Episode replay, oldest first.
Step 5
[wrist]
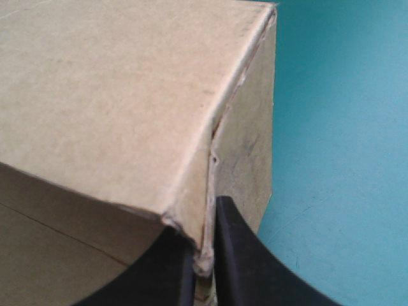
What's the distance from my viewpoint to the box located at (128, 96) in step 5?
About 108 mm from the camera.

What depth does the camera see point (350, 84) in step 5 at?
It's 308 mm away.

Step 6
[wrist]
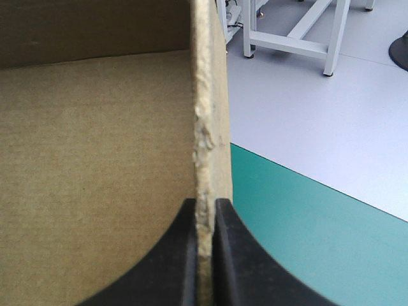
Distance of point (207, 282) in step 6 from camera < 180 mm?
yes

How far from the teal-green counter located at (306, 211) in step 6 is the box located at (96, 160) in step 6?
Around 412 mm, point to point.

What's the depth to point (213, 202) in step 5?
It's about 102 mm away.

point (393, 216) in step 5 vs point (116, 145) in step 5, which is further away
The farther one is point (393, 216) in step 5.

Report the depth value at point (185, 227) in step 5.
Roughly 85 mm from the viewpoint.

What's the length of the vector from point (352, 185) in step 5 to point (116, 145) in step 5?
Roughly 222 mm.

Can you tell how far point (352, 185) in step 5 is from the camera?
That's 256 mm.

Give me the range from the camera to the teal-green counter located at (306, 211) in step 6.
528 mm, roughly.

